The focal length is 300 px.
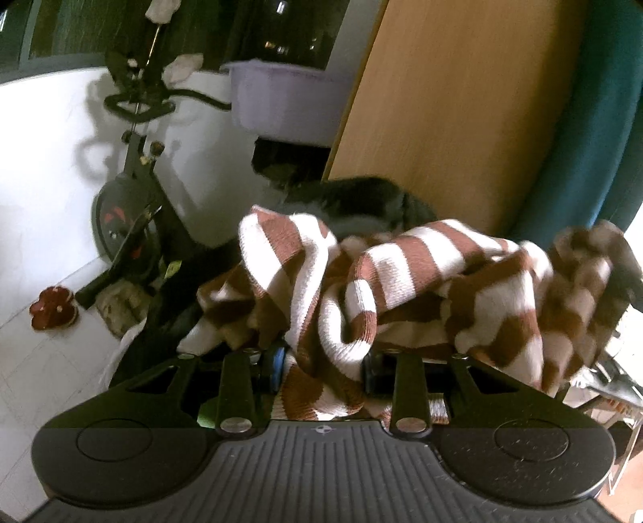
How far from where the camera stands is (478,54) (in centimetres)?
25.6

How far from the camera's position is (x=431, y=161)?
33.7 cm

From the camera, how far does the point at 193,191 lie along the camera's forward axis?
1217 millimetres

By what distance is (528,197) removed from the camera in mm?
287

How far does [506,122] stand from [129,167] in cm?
106.8

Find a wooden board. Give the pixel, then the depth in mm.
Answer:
(462, 121), 299 mm

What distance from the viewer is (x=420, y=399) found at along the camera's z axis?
0.220ft

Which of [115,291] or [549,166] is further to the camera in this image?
[115,291]

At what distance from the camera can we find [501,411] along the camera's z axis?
2.23 inches

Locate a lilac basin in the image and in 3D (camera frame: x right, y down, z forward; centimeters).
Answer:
[281, 109], at (-8.5, -32.3, 57.0)

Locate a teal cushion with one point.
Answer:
[583, 141]

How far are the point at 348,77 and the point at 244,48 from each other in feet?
2.625

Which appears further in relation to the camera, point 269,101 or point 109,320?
point 109,320

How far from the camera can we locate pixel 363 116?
34.6 centimetres

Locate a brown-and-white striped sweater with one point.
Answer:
(406, 258)

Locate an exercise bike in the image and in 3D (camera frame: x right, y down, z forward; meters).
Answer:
(133, 225), at (-0.677, -0.134, 0.918)

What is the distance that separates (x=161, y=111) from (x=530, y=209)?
2.326 feet

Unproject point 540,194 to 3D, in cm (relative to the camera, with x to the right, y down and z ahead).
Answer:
(24.7, -7.7, 26.8)

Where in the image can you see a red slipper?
[52, 314]

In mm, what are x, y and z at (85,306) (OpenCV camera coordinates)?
(-980, 179, 948)

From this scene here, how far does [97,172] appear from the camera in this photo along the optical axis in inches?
40.15

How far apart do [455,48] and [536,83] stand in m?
0.107

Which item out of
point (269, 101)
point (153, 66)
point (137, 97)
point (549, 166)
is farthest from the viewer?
point (153, 66)
